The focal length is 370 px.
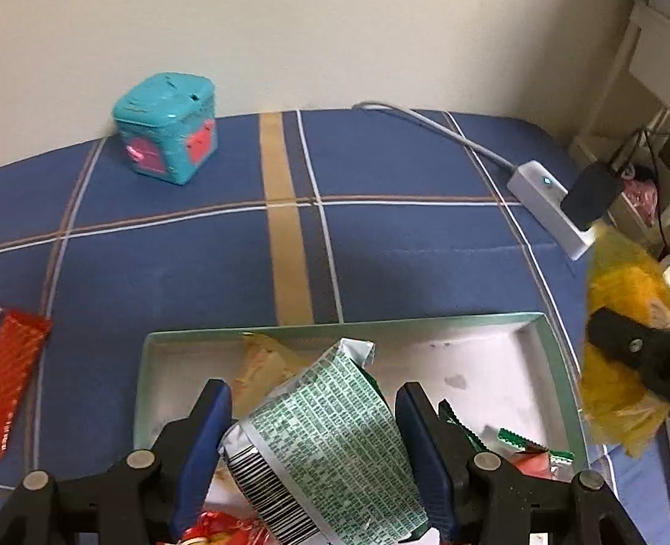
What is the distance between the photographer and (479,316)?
254 millimetres

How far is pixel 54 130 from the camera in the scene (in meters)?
0.33

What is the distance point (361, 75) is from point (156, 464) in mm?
434

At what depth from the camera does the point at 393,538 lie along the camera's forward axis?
87mm

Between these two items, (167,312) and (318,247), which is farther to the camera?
(318,247)

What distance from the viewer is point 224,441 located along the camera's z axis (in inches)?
3.71

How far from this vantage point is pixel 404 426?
0.330ft

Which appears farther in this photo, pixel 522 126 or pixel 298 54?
pixel 522 126

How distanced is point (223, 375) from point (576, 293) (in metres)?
0.33

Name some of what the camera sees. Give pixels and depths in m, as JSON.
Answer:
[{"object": "tray", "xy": [550, 344], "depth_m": 0.251}, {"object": "red wrapper", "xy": [6, 384], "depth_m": 0.193}, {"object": "green-printed foil packet", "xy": [328, 445], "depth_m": 0.095}]

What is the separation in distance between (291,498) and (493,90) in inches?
20.64

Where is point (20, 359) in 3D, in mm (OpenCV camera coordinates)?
(-241, 65, 206)

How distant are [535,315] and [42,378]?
15.08 inches

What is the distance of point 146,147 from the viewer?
11.58 inches

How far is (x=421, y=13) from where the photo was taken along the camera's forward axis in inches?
13.36

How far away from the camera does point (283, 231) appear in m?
0.31

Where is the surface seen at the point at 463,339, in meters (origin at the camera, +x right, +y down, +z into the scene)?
(0.099, 0.050, 0.270)

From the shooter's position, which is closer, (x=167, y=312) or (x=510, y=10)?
(x=167, y=312)
